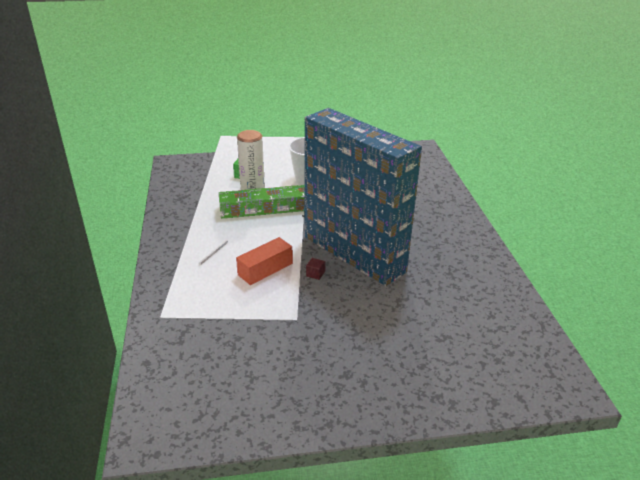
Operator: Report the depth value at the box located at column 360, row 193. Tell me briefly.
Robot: Around 101.2 centimeters.
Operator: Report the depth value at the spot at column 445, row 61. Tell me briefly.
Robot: Around 395.0 centimeters.
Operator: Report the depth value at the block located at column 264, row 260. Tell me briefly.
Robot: Around 105.7 centimeters.
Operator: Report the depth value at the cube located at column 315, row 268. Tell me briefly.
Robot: Around 106.3 centimeters.
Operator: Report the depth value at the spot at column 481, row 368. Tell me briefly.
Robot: Around 91.0 centimeters.
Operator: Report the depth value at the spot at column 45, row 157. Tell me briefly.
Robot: Around 127.7 centimeters.
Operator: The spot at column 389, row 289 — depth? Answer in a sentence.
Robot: The depth is 105.8 centimeters.
